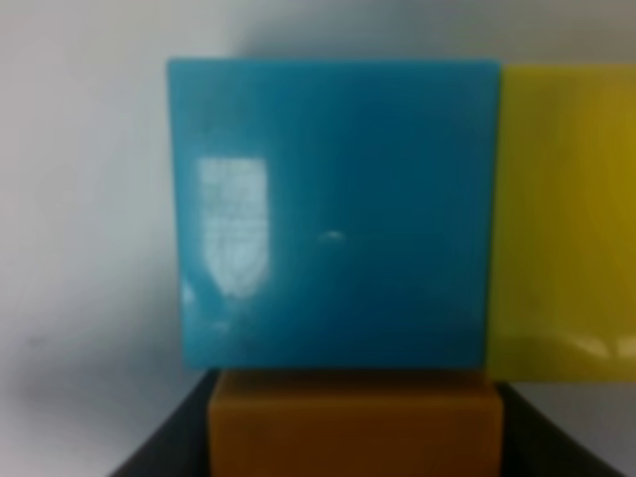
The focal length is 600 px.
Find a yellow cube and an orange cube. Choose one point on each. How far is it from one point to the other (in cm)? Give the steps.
Yellow cube: pixel (566, 219), depth ≈ 8.1 cm
Orange cube: pixel (354, 422), depth ≈ 9.1 cm
Difference in the image plane ≈ 4.1 cm
Depth difference = 9.1 - 8.1 = 1.0 cm
Total distance = sqrt(difference in the image plane^2 + depth difference^2) = sqrt(4.1^2 + 1.0^2) = 4.2 cm
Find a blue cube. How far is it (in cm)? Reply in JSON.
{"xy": [333, 214], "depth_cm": 8.1}
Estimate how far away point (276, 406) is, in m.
0.091
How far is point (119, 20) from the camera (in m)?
0.120
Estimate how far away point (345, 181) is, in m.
0.080
